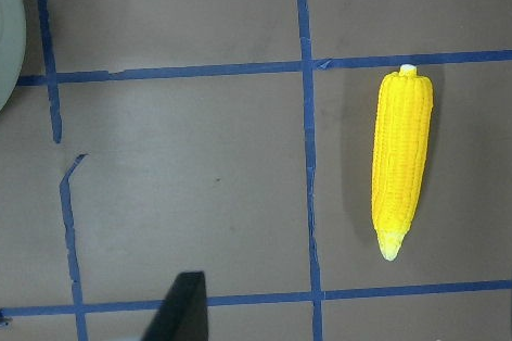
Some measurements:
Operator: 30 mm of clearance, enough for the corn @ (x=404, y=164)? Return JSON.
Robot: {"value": false}
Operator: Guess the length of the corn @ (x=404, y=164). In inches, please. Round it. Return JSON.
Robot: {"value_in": 8}
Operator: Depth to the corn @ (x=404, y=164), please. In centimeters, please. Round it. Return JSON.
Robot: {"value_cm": 46}
